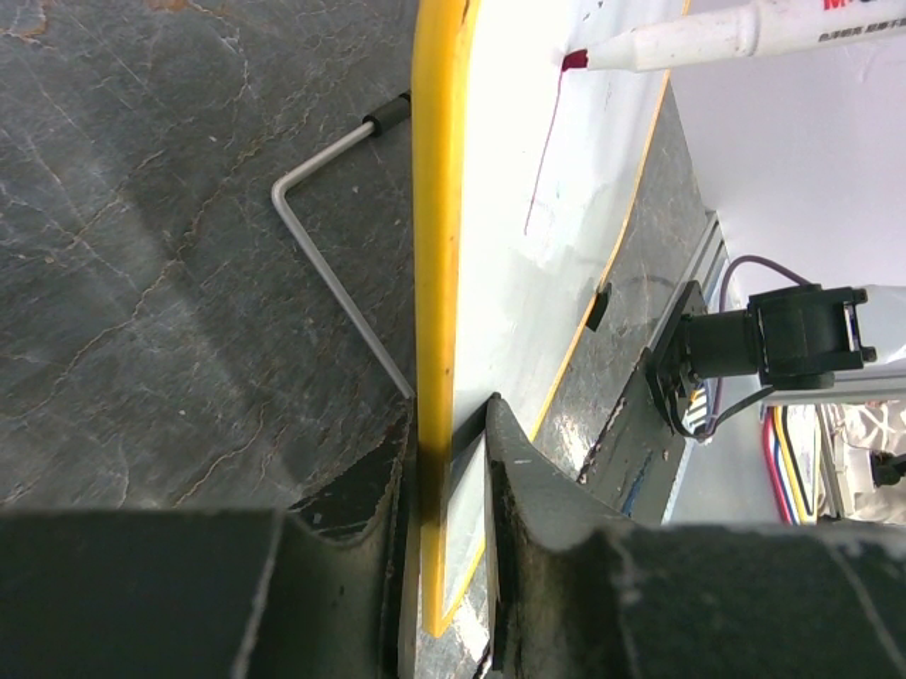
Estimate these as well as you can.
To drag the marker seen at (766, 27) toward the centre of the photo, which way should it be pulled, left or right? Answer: left
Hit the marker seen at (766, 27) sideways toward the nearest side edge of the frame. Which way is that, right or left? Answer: right
